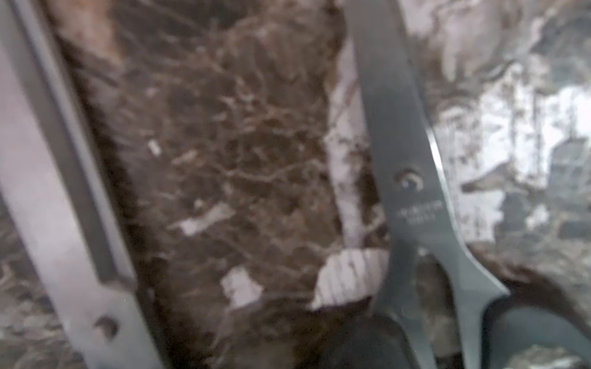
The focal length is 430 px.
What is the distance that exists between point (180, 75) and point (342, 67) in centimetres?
2.3

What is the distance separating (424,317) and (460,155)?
33 mm

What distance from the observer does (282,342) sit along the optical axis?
0.305ft

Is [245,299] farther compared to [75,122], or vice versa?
[245,299]

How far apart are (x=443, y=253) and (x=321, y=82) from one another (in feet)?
0.12

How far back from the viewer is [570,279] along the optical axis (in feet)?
0.25

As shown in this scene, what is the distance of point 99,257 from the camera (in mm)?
77

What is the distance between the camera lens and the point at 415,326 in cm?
8.5

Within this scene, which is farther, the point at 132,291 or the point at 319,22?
the point at 132,291

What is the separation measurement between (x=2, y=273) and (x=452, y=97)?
0.09 metres

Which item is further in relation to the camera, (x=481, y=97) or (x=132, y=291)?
(x=132, y=291)

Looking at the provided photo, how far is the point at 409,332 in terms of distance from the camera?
0.280ft

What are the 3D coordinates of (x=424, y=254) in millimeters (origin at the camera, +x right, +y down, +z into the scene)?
(23, 11, 75)

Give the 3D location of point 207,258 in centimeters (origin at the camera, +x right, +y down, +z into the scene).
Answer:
(-1.6, 1.2, 8.2)

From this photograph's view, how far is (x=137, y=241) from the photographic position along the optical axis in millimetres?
82

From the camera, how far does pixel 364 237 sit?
0.08 m

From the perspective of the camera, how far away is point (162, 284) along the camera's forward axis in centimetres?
8.7

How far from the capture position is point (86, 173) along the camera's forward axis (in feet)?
0.23

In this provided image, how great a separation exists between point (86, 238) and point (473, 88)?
0.212ft

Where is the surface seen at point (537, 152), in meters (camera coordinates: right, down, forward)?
(0.037, -0.005, 0.064)

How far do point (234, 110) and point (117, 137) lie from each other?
2.0cm
